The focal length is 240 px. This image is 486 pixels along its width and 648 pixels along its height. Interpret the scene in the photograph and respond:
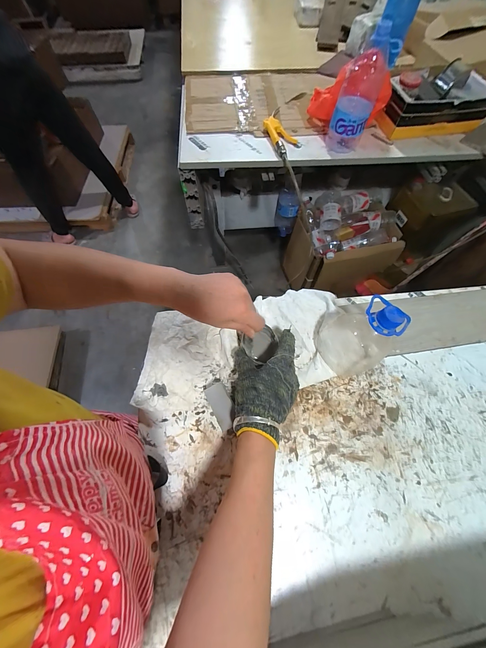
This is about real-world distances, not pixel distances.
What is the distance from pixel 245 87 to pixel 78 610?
4.420ft

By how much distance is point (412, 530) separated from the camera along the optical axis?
1.069 feet

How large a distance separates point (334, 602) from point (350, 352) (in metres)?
0.333

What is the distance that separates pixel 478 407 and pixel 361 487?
24.6 cm

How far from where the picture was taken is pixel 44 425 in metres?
0.174

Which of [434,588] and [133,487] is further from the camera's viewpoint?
[434,588]

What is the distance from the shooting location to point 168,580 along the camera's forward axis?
0.982 ft

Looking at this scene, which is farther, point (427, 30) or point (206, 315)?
point (427, 30)

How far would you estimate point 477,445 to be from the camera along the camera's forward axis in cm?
37.1

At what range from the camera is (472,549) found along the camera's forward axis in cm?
31.8

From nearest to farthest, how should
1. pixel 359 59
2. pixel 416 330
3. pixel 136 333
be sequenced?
pixel 416 330, pixel 359 59, pixel 136 333

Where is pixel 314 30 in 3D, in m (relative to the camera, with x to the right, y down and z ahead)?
(0.345, -1.427, 1.150)

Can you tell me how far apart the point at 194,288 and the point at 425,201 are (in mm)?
1340

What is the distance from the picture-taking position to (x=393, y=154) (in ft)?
2.442

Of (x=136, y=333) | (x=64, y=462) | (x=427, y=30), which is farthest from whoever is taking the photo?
(x=136, y=333)

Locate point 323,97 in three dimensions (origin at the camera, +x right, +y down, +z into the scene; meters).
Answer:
(0.260, -0.732, 0.764)

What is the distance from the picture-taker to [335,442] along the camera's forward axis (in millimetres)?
369

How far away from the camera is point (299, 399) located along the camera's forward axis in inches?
15.47

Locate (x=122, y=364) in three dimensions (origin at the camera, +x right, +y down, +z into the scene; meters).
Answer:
(-0.709, 0.238, 1.390)

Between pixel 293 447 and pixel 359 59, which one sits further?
pixel 359 59

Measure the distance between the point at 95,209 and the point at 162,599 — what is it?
228.2 cm

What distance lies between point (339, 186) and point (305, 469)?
4.337 ft

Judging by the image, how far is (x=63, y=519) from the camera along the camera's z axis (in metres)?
0.135
